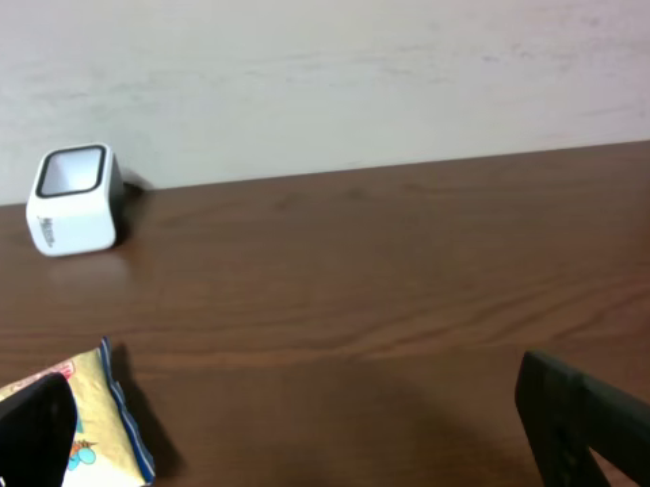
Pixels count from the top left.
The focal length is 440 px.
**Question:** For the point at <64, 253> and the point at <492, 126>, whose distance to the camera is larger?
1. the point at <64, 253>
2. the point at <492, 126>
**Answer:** 2

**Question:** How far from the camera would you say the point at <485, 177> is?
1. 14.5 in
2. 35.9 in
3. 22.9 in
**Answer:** 3

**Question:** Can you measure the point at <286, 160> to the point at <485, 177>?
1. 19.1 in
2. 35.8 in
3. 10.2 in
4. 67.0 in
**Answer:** 3

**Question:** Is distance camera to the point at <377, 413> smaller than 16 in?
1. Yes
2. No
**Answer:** 1

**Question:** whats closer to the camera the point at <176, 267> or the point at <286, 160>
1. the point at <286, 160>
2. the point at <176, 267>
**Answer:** 2

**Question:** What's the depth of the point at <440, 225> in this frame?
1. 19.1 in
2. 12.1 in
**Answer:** 1

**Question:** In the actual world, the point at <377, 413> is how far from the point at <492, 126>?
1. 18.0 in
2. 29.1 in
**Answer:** 1

